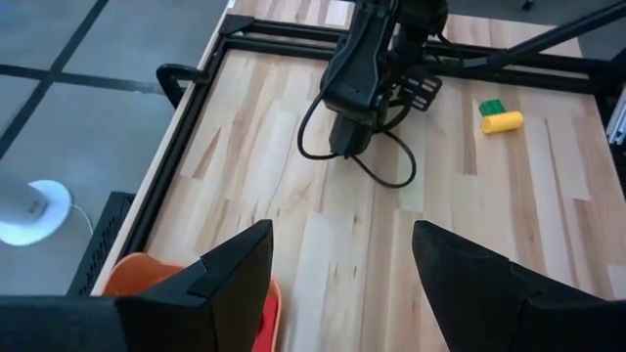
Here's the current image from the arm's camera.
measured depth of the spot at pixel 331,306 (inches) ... 16.9
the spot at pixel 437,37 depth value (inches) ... 25.8
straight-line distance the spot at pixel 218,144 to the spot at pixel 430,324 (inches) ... 16.8
